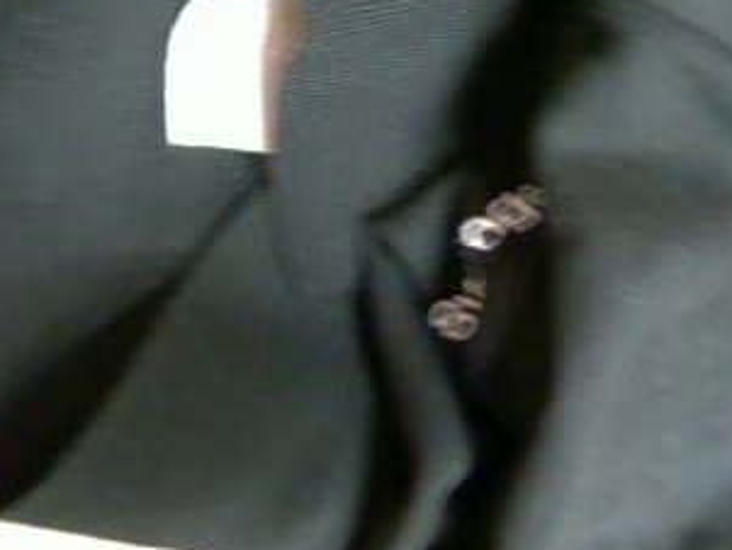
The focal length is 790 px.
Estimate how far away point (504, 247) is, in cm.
17.0
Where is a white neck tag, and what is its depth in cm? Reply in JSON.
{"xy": [239, 30], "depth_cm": 15.1}
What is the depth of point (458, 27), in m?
0.163
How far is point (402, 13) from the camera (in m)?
0.159
